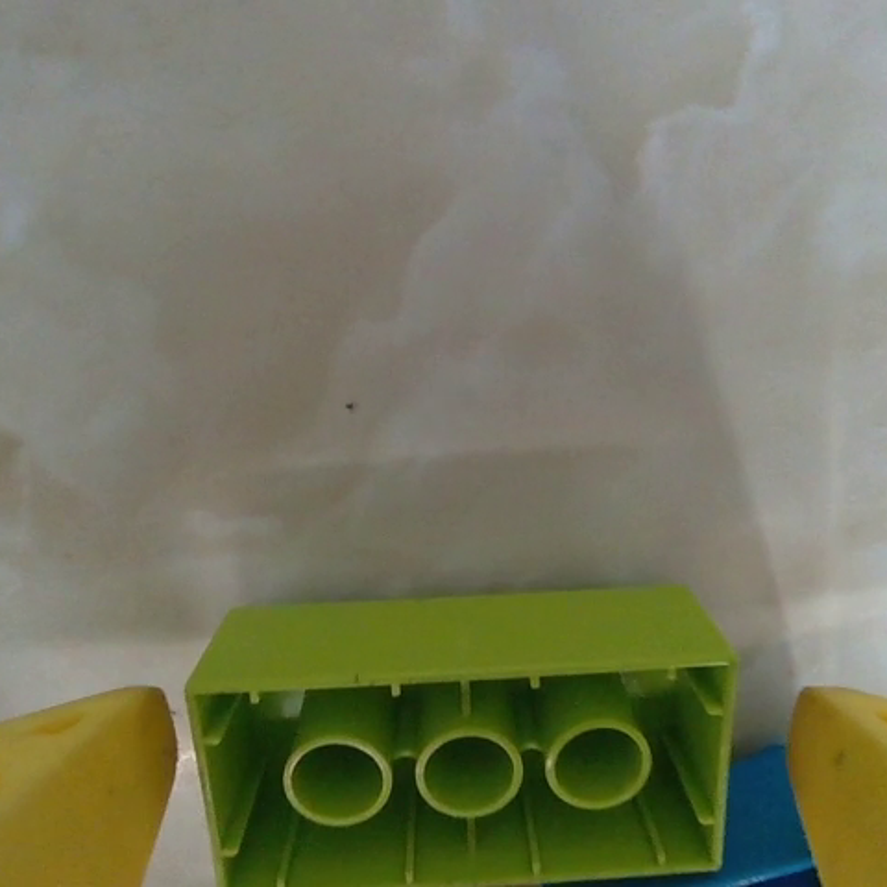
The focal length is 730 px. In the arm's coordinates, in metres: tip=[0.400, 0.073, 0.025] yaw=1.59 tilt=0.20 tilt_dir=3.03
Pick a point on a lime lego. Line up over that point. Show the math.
Lime lego: pixel (461, 719)
Where the gripper would land: (483, 725)
Offset right in the picture ≈ -0.003 m
Offset up in the picture ≈ 0.005 m
Picture right, in the arm's axes = (cos(yaw), sin(yaw)) = (cos(1.59), sin(1.59)) = (-0.019, 1.000)
Picture up, in the arm's axes = (-sin(yaw), cos(yaw)) = (-1.000, -0.019)
Move = offset right × picture right + offset up × picture up = -0.003 × (-0.019, 1.000) + 0.005 × (-1.000, -0.019) = (-0.005, -0.003) m
New position = tip + move = (0.400, 0.073) + (-0.005, -0.003) = (0.395, 0.070) m
Distance to move = √((-0.005)² + (-0.003)²) = 0.006 m
Lined up to begin with (within 0.02 m)? 0.006 < 0.02, so yes
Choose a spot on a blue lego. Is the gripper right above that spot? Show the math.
Blue lego: pixel (777, 814)
Where the gripper would land: (483, 725)
Offset right in the picture ≈ 0.044 m
Offset up in the picture ≈ -0.021 m
Picture right, in the arm's axes = (cos(yaw), sin(yaw)) = (cos(1.59), sin(1.59)) = (-0.019, 1.000)
Picture up, in the arm's axes = (-sin(yaw), cos(yaw)) = (-1.000, -0.019)
Move = offset right × picture right + offset up × picture up = 0.044 × (-0.019, 1.000) + (-0.021) × (-1.000, -0.019) = (0.020, 0.044) m
New position = tip + move = (0.400, 0.073) + (0.020, 0.044) = (0.420, 0.117) m
Distance to move = √(0.020² + 0.044²) = 0.048 m
Lined up (within 0.02 m)? 0.048 ≥ 0.02, so no
